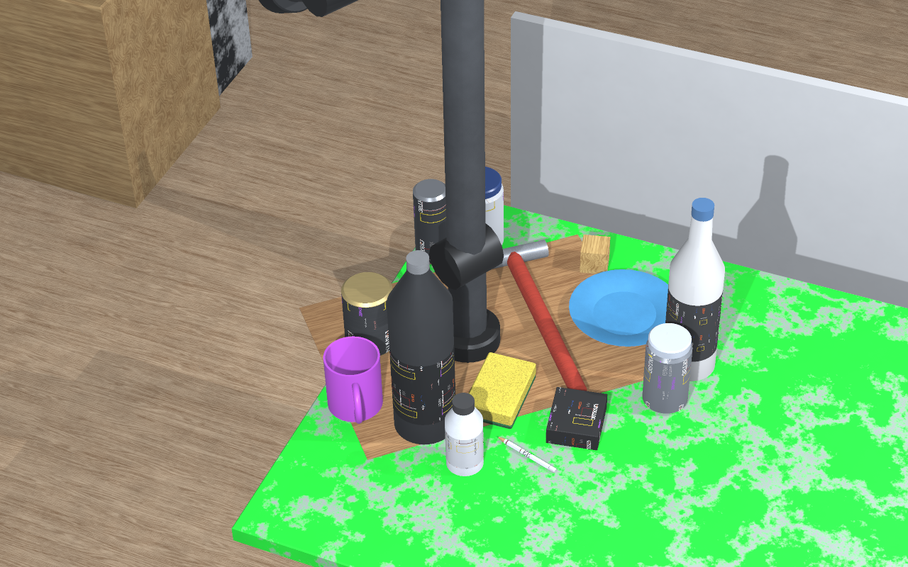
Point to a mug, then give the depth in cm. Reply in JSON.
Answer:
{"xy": [353, 378], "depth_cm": 256.1}

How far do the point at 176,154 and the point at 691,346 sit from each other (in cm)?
178.8

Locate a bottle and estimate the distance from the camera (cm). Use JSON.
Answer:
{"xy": [464, 436], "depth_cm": 248.9}

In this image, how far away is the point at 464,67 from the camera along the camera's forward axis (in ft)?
7.740

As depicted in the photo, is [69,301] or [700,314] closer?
[700,314]

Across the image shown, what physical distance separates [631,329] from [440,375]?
37.2 centimetres

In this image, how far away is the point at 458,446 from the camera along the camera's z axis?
8.211 ft

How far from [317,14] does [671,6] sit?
6.941ft

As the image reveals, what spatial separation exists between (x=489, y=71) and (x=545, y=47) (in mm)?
1185

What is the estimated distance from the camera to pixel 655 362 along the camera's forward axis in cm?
255.3

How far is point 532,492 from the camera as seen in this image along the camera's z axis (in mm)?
2518

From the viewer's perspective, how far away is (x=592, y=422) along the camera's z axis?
8.435 ft

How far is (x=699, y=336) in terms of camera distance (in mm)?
2605

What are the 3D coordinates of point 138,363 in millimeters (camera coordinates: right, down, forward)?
(-612, 155, 3603)

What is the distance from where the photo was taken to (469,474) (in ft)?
8.340

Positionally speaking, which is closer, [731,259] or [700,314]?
[700,314]

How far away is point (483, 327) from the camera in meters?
2.692

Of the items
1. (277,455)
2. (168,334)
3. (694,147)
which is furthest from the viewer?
(168,334)

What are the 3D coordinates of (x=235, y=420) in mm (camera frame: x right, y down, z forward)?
(-411, 258, 3485)
